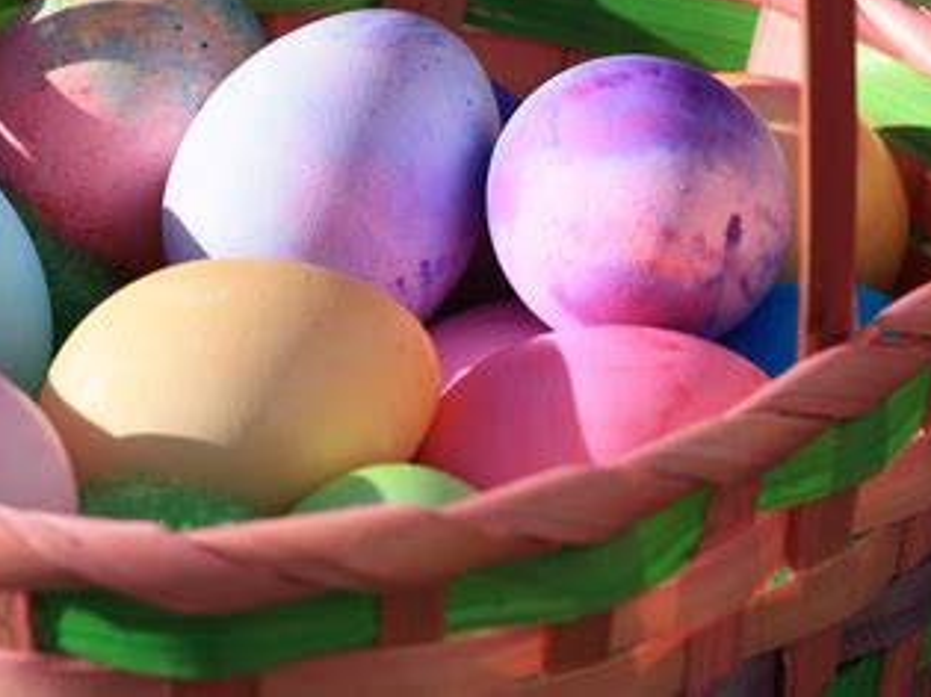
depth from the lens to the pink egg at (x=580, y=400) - 19 inches
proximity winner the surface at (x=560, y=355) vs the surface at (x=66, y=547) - the surface at (x=66, y=547)
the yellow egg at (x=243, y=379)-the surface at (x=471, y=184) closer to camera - the yellow egg at (x=243, y=379)
